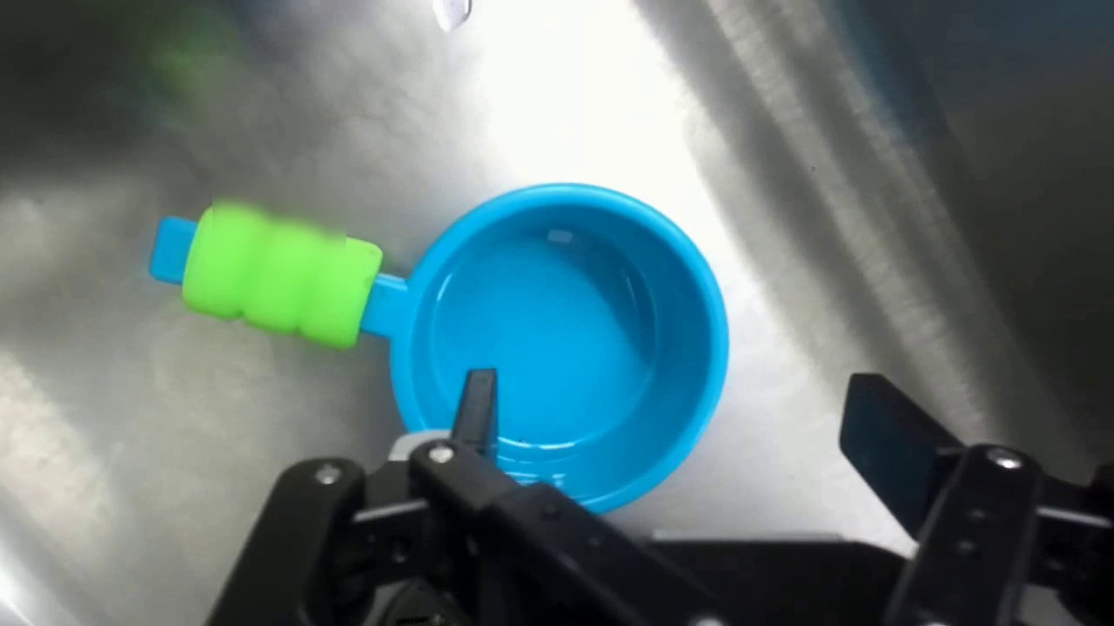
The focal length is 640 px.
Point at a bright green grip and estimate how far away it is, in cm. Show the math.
Location: (278, 278)
Endpoints: (261, 328), (294, 220)
Size in pixels = √((294 − 261)² + (328 − 220)²) = 113 px
Actual size ≈ 3.5 cm
Depth = focal length × actual size / size in pixels = 640 × 3.5 / 113 = 19.8 cm
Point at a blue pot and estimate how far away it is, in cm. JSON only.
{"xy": [557, 330], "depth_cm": 24.7}
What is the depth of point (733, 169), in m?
0.256
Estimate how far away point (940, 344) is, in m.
0.276
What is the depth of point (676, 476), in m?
0.272
